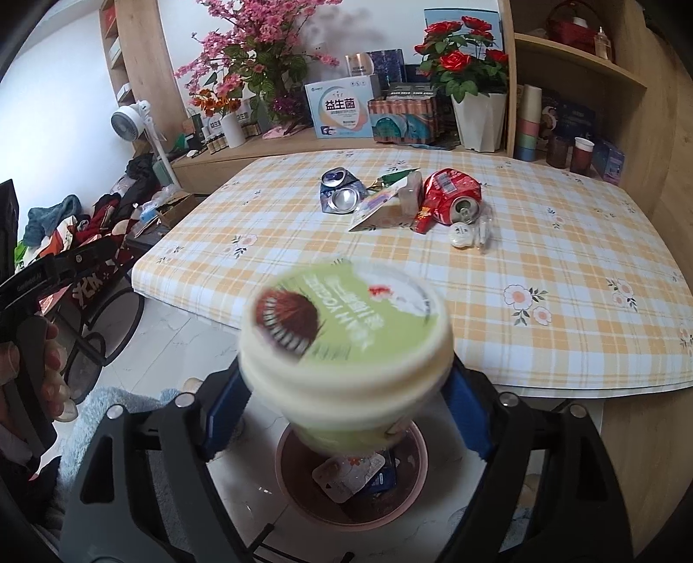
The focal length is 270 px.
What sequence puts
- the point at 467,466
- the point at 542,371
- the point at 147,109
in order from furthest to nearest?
1. the point at 147,109
2. the point at 467,466
3. the point at 542,371

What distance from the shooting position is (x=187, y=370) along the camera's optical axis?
833mm

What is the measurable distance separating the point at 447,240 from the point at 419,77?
78.4cm

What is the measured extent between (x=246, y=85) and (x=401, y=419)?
5.028 ft

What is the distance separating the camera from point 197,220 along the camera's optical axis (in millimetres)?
557

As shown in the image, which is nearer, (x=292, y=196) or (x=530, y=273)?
(x=530, y=273)

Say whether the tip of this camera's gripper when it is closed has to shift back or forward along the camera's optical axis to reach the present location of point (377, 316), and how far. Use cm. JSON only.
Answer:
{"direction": "back", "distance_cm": 3.7}

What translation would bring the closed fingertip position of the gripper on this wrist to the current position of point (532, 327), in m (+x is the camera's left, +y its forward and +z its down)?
(-0.203, 0.110, 0.018)

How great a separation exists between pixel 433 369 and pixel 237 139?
4.922ft

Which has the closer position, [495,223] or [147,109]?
[495,223]

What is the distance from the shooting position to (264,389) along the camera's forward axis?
0.248ft

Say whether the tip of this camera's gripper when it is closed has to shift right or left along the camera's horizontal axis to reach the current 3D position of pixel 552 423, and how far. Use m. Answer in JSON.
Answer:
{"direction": "right", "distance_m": 0.069}

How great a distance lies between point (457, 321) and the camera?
0.875ft

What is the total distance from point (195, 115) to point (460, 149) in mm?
1875

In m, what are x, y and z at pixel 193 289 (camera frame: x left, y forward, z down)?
(0.248, 0.381, 0.020)

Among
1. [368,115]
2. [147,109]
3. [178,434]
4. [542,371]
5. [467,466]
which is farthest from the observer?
[147,109]

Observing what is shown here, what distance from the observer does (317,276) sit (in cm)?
10.7

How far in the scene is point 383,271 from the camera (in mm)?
111

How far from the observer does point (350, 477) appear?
0.48 m

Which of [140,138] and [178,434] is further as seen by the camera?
[140,138]

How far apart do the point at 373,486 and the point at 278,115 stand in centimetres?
146.9

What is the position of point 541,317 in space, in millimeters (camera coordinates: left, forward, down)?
(-223, 244, 45)

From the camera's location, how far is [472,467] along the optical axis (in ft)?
1.61

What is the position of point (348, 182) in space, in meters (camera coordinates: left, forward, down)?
(-0.003, 0.490, -0.183)

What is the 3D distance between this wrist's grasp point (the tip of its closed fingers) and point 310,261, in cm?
25.8

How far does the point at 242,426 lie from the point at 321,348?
31.26 inches

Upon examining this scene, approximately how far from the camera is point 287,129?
3.616 ft
